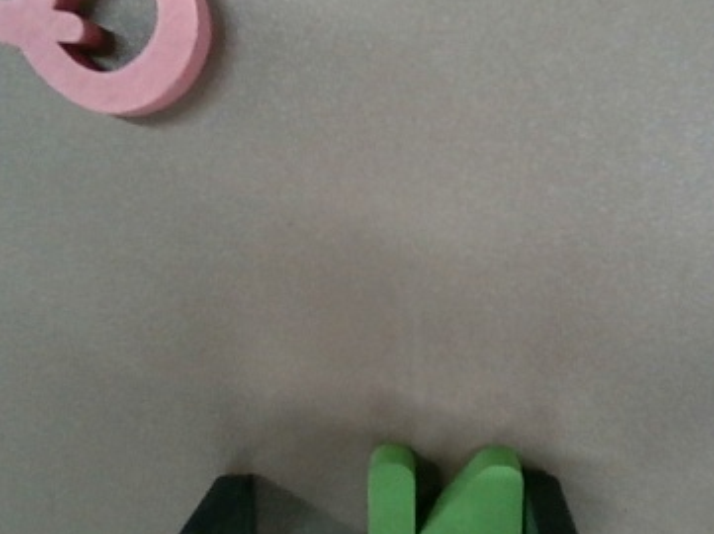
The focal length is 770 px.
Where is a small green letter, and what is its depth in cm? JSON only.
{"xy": [477, 513], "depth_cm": 14.0}
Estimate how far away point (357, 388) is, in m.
0.15
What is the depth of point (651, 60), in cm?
13.7
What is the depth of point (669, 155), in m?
0.14
